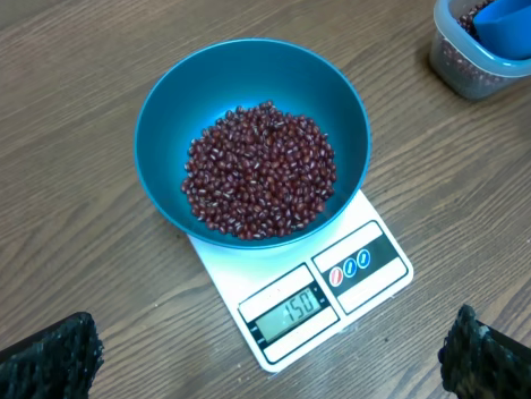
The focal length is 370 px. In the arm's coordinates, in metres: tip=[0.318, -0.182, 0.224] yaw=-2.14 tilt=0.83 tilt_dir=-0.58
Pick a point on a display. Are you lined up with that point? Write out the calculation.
Display: at (275, 322)
Going straight down, the gripper lands at: (273, 343)
Gap right in the picture ≈ 0.002 m
Gap up in the picture ≈ 0.015 m
Picture right, in the arm's axes = (cos(yaw), sin(yaw)) = (cos(-2.14), sin(-2.14)) = (-0.539, -0.842)
Picture up, in the arm's axes = (-sin(yaw), cos(yaw)) = (0.842, -0.539)
Move = gap right × picture right + gap up × picture up = 0.002 × (-0.539, -0.842) + 0.015 × (0.842, -0.539) = (0.012, -0.010) m
Goal = tip + move = (0.318, -0.182) + (0.012, -0.010) = (0.330, -0.192) m
Distance to move = √(0.012² + (-0.010)²) = 0.016 m
Lined up (within 0.02 m)? 0.016 < 0.02, so yes
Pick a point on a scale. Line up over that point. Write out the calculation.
Scale: at (298, 288)
Going straight down, the gripper lands at: (273, 343)
Gap right in the picture ≈ 0.021 m
Gap up in the picture ≈ 0.043 m
Picture right, in the arm's axes = (cos(yaw), sin(yaw)) = (cos(-2.14), sin(-2.14)) = (-0.539, -0.842)
Picture up, in the arm's axes = (-sin(yaw), cos(yaw)) = (0.842, -0.539)
Move = gap right × picture right + gap up × picture up = 0.021 × (-0.539, -0.842) + 0.043 × (0.842, -0.539) = (0.025, -0.041) m
Goal = tip + move = (0.318, -0.182) + (0.025, -0.041) = (0.343, -0.223) m
Distance to move = √(0.025² + (-0.041)²) = 0.048 m
Already lined up (within 0.02 m)? 0.048 ≥ 0.02, so no
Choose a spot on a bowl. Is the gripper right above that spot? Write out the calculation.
Bowl: at (246, 71)
Going straight down, the gripper lands at: (273, 343)
Gap right in the picture ≈ -0.026 m
Gap up in the picture ≈ 0.215 m
Picture right, in the arm's axes = (cos(yaw), sin(yaw)) = (cos(-2.14), sin(-2.14)) = (-0.539, -0.842)
Picture up, in the arm's axes = (-sin(yaw), cos(yaw)) = (0.842, -0.539)
Move = gap right × picture right + gap up × picture up = -0.026 × (-0.539, -0.842) + 0.215 × (0.842, -0.539) = (0.195, -0.094) m
Goal = tip + move = (0.318, -0.182) + (0.195, -0.094) = (0.513, -0.276) m
Distance to move = √(0.195² + (-0.094)²) = 0.216 m
Lined up (within 0.02 m)? 0.216 ≥ 0.02, so no
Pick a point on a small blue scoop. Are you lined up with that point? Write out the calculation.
Small blue scoop: at (522, 26)
Going straight down, the gripper lands at: (273, 343)
Gap right in the picture ≈ 0.225 m
Gap up in the picture ≈ 0.271 m
Picture right, in the arm's axes = (cos(yaw), sin(yaw)) = (cos(-2.14), sin(-2.14)) = (-0.539, -0.842)
Picture up, in the arm's axes = (-sin(yaw), cos(yaw)) = (0.842, -0.539)
Move = gap right × picture right + gap up × picture up = 0.225 × (-0.539, -0.842) + 0.271 × (0.842, -0.539) = (0.107, -0.336) m
Goal = tip + move = (0.318, -0.182) + (0.107, -0.336) = (0.425, -0.518) m
Distance to move = √(0.107² + (-0.336)²) = 0.353 m
Lined up (within 0.02 m)? 0.353 ≥ 0.02, so no
